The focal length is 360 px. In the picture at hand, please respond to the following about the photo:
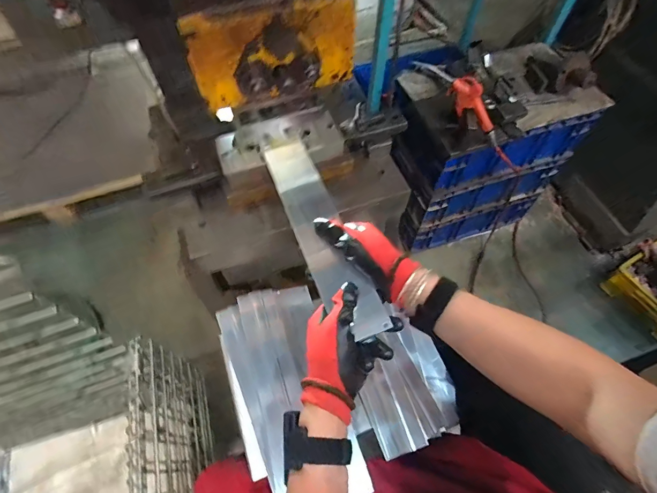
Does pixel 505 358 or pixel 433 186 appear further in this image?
pixel 433 186

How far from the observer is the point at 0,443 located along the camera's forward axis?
2.871 ft

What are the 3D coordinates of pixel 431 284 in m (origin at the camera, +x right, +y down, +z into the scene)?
(0.112, 0.041, 0.393)

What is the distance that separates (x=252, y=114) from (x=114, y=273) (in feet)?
3.62

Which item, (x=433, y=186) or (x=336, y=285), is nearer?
(x=336, y=285)

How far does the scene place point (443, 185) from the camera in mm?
962

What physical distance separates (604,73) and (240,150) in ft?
3.92

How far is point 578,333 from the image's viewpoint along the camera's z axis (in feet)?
3.86

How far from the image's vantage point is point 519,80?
0.99 metres

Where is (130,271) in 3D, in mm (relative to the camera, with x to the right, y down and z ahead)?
(-718, 92, 1318)

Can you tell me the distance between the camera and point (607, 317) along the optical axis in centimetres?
117.7

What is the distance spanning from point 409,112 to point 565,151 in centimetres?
49.8

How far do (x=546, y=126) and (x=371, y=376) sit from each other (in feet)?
2.58

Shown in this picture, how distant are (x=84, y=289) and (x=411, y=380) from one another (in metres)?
1.22

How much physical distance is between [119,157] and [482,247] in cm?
148.5

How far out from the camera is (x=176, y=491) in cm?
67.1

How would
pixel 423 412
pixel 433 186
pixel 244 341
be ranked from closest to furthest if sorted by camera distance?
pixel 423 412 → pixel 244 341 → pixel 433 186

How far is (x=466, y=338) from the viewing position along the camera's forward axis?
38.8 cm

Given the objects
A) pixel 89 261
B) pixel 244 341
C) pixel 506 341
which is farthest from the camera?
pixel 89 261

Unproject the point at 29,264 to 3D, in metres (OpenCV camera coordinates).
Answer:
(-1.004, 0.062, 1.221)

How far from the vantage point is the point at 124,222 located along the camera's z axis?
4.235ft

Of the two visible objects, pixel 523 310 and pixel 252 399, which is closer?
pixel 252 399

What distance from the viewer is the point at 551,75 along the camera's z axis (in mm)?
915
